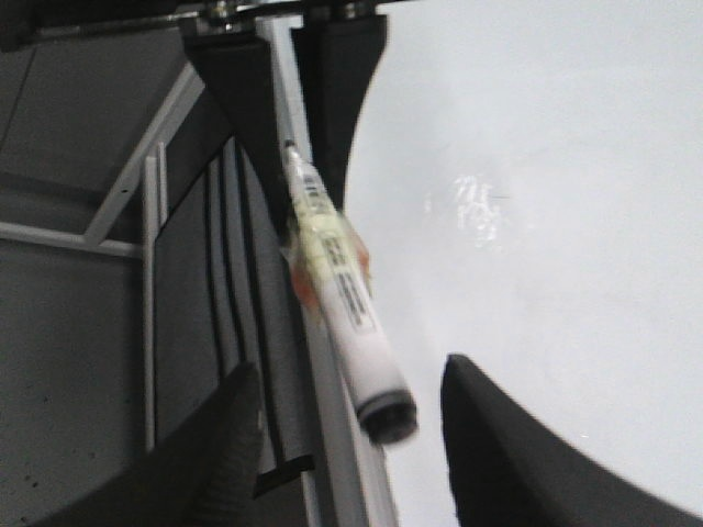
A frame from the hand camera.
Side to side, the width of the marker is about 1.3 centimeters.
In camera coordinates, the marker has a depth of 11.0 centimeters.
